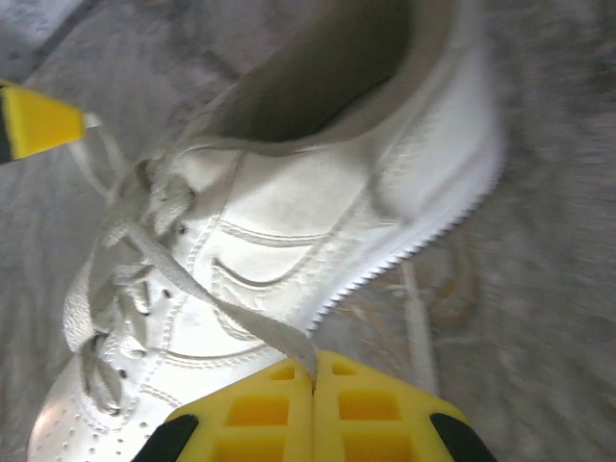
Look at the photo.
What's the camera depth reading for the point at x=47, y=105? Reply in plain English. In this image, the depth of the point at x=47, y=105 is roughly 195 millimeters.
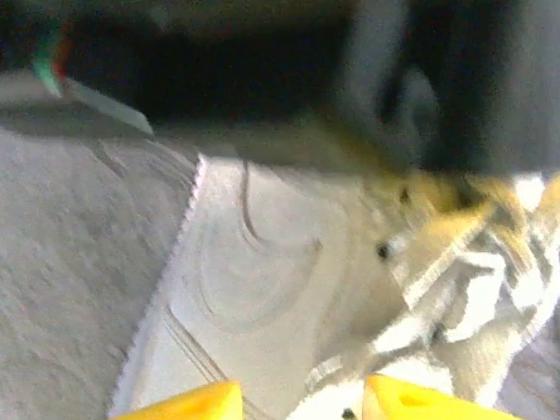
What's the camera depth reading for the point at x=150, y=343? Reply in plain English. In this image, the depth of the point at x=150, y=343 is roughly 142 millimeters.
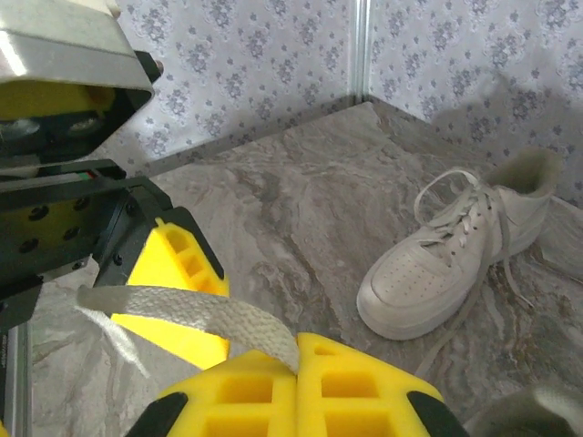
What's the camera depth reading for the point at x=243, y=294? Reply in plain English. In this image, the depth of the point at x=243, y=294 is roughly 435 millimeters.
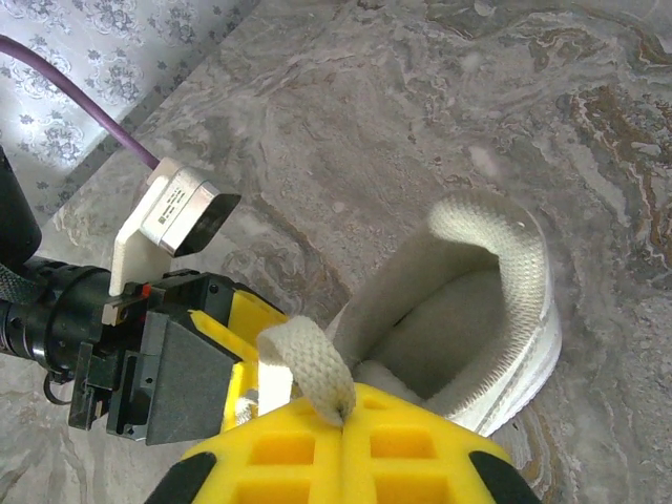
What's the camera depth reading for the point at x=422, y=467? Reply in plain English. In this image, the depth of the point at x=422, y=467 is roughly 60 millimeters.
